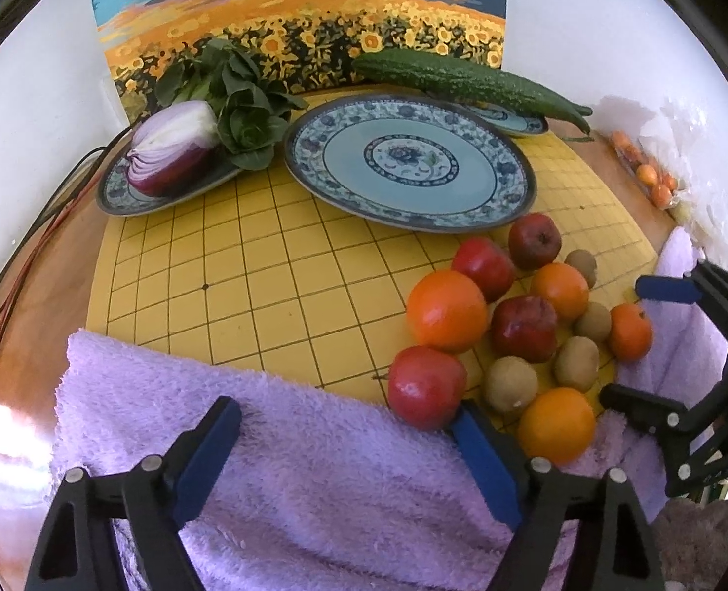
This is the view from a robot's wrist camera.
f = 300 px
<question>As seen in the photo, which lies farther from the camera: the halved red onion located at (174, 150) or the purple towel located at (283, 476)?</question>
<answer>halved red onion</answer>
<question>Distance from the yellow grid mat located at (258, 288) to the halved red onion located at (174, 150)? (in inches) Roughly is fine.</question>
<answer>4</answer>
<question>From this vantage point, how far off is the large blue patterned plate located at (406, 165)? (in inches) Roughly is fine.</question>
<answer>8</answer>
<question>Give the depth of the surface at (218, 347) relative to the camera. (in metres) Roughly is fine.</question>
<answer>0.13</answer>
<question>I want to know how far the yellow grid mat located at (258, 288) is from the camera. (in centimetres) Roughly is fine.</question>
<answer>15</answer>
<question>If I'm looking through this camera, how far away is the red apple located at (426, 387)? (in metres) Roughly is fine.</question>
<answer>0.10</answer>
